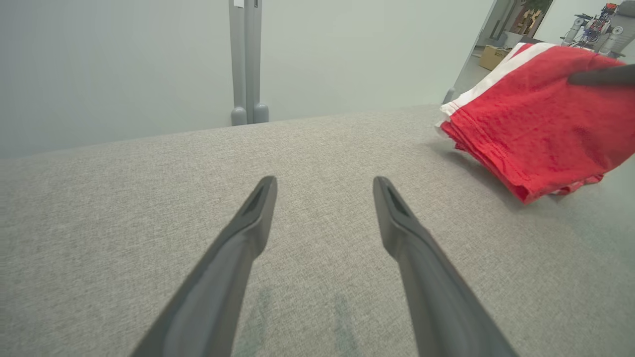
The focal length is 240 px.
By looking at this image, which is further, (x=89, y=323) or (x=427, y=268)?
(x=89, y=323)

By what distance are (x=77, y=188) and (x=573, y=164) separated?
1.505ft

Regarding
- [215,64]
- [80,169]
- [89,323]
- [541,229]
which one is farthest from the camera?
[215,64]

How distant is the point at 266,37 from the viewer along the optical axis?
56.8 cm

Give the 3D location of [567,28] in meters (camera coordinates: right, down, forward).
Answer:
(2.780, -1.576, 2.537)

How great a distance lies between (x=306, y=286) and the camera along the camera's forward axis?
153 mm

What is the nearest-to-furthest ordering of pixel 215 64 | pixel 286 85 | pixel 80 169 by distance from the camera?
pixel 80 169, pixel 215 64, pixel 286 85

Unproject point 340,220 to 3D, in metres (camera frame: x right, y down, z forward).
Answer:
(0.018, 0.043, 0.199)

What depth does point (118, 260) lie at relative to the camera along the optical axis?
0.146 metres

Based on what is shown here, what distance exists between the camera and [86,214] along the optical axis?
0.169 meters

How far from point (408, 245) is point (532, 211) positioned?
10.99 inches

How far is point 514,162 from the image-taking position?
26.1 centimetres

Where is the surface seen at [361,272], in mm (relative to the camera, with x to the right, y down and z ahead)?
(30, 72, 166)

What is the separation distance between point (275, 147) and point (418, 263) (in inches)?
9.07

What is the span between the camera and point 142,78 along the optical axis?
18.75 inches

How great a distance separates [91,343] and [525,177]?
36.8 centimetres

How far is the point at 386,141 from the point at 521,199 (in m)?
0.162

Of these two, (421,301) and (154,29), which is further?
(154,29)

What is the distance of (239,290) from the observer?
7.1 cm

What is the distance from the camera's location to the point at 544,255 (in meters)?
0.210

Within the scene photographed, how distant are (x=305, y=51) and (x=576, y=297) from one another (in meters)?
0.665

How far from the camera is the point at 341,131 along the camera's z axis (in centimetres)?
34.1

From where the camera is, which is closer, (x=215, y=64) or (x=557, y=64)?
(x=557, y=64)
